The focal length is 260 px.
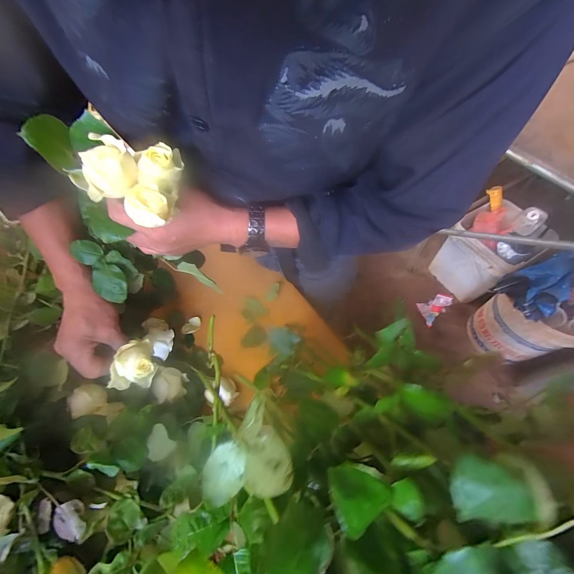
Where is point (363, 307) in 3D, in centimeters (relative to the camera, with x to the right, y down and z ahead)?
(37.7, 10.0, 129.5)

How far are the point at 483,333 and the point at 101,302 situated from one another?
131.5 cm

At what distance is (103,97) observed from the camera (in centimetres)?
21.1

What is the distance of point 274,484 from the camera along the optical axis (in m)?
0.194

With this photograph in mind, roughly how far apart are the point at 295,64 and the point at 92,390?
45.2 centimetres

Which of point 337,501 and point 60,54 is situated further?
point 60,54

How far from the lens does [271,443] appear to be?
0.218m

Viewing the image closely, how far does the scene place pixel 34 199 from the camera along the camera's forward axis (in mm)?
316

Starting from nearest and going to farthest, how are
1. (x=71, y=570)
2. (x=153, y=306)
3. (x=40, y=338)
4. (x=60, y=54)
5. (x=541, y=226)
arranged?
(x=60, y=54) < (x=71, y=570) < (x=40, y=338) < (x=153, y=306) < (x=541, y=226)

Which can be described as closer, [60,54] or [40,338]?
[60,54]

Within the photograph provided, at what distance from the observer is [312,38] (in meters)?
0.156

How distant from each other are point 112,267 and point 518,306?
44.82 inches

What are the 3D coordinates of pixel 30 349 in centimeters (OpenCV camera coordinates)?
(-37.3, 9.1, 38.3)

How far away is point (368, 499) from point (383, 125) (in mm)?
251

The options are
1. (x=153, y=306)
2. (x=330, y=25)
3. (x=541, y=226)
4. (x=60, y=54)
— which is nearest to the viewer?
(x=330, y=25)

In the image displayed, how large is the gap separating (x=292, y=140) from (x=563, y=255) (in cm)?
113.3

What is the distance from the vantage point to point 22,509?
0.900ft

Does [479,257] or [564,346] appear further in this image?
[479,257]

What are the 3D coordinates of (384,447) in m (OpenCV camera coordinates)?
(0.088, 0.145, 0.237)

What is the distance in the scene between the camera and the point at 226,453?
24.4 centimetres

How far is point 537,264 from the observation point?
0.907 meters

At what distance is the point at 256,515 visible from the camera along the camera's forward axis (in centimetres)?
19.7

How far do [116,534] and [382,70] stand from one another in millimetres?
466
